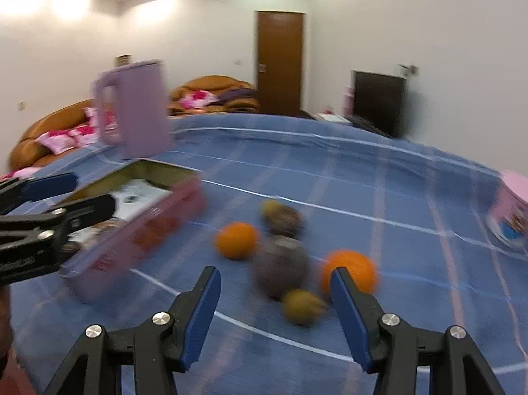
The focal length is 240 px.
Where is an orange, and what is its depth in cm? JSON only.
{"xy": [234, 242], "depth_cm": 21.3}
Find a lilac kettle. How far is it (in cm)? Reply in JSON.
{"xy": [140, 101], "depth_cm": 41.4}
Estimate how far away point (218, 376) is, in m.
0.13
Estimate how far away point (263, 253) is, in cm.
17.8
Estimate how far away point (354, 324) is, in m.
0.08
